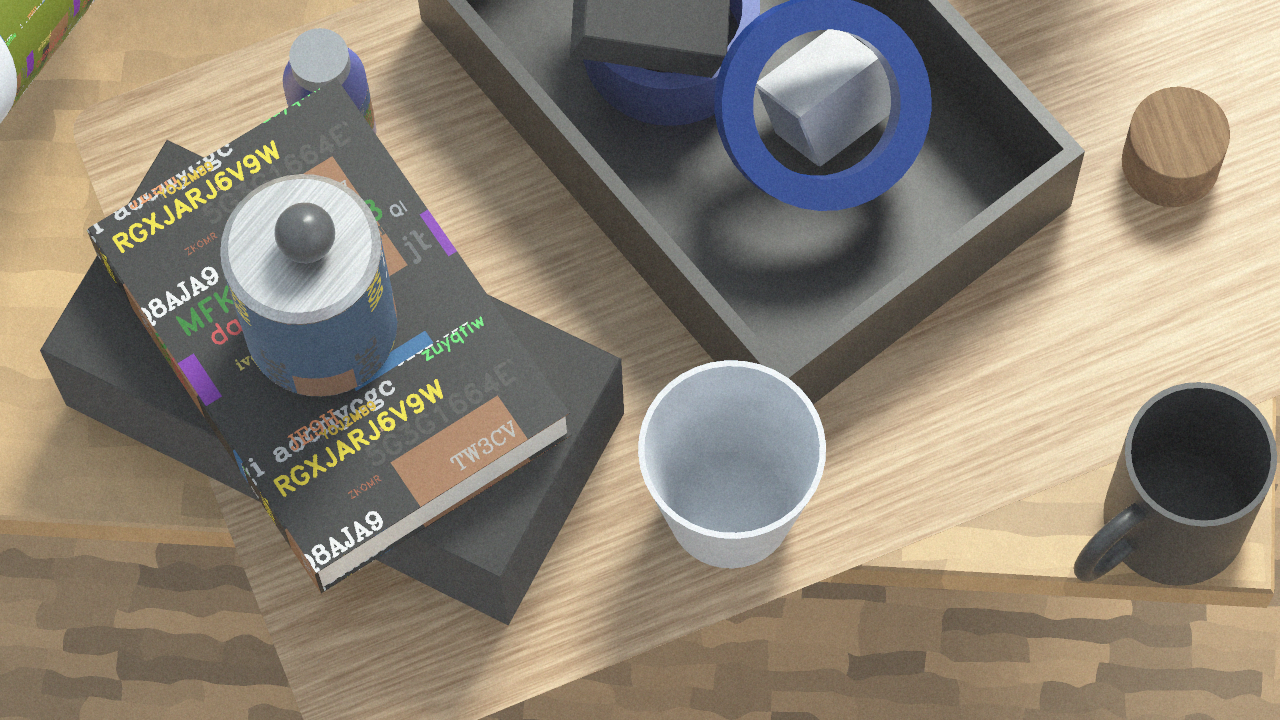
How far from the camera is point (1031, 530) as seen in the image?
6.317 feet

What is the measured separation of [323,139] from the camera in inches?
73.71

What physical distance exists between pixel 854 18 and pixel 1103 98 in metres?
0.170

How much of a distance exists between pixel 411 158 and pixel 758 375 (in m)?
0.254

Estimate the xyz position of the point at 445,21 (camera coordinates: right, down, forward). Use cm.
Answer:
(-10.2, -17.7, 198.0)

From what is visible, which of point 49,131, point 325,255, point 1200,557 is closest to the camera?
point 325,255

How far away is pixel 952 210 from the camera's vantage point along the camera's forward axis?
1981mm

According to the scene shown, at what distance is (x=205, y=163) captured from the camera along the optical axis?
6.131ft

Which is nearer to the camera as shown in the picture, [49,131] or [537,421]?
[537,421]

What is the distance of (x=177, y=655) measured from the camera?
2.545 m

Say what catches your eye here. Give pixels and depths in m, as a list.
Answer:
- block [826, 95]: 1.948 m
- book [370, 435]: 1.820 m

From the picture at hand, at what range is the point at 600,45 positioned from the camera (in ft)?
6.303

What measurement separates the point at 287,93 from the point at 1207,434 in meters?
0.498

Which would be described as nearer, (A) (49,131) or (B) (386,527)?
(B) (386,527)

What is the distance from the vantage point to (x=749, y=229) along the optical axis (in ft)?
6.492

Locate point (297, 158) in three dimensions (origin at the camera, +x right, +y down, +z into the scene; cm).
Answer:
(-16.9, -10.0, 186.9)

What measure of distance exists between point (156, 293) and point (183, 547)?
2.445 feet

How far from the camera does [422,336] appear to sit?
6.026 feet
